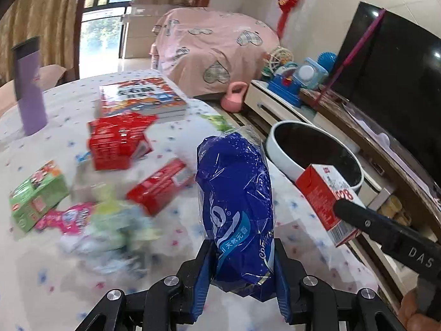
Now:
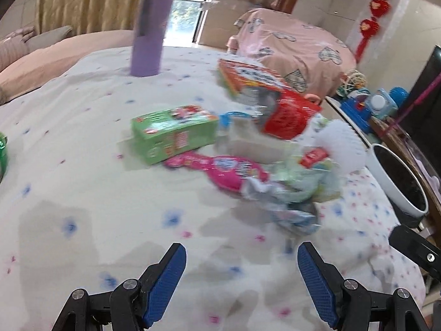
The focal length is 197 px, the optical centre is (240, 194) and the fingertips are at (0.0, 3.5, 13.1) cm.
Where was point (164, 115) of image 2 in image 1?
[27, 183]
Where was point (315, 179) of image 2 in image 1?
[120, 224]
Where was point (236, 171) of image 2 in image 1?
[76, 222]
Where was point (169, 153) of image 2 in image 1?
[35, 218]
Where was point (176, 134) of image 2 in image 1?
[32, 202]
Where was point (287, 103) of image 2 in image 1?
[97, 137]
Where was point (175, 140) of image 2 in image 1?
[34, 206]
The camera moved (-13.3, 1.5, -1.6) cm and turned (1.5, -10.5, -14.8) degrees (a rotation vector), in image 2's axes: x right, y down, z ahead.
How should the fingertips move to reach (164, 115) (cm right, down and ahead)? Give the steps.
Match in image 1: (27, 183)
Lens distortion: too large to triangulate
Depth by eye ≈ 18.4 cm
Right of the camera ≈ -7.9 cm
Down from the camera ≈ -8.3 cm
Offset = (right, down, depth) − fingertips = (-7.9, -8.3, 18.4) − (0.0, 3.5, 13.1) = (-7.9, -11.8, 5.3) cm
Is that point where the fingertips would close? no
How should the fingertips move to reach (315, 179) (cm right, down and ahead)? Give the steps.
Match in image 1: (120, 224)
Lens distortion: too large to triangulate
Depth by eye ≈ 14.9 cm
Right of the camera ≈ 6.0 cm
Down from the camera ≈ -1.2 cm
Offset = (right, down, depth) − fingertips = (6.0, -1.2, 14.9) − (0.0, 3.5, 13.1) = (6.0, -4.7, 1.8) cm
Is that point where the fingertips would close? no
